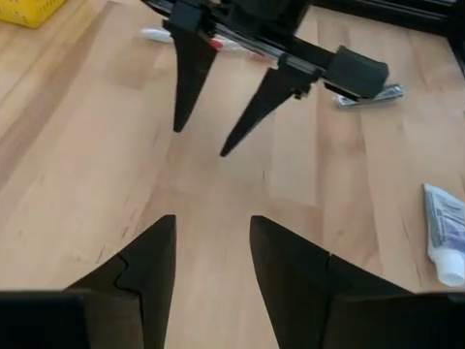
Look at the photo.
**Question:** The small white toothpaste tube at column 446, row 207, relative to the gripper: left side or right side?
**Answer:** right

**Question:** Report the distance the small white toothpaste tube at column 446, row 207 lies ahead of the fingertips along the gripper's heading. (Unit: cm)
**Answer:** 14.4 cm

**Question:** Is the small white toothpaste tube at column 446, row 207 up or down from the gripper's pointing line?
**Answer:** down

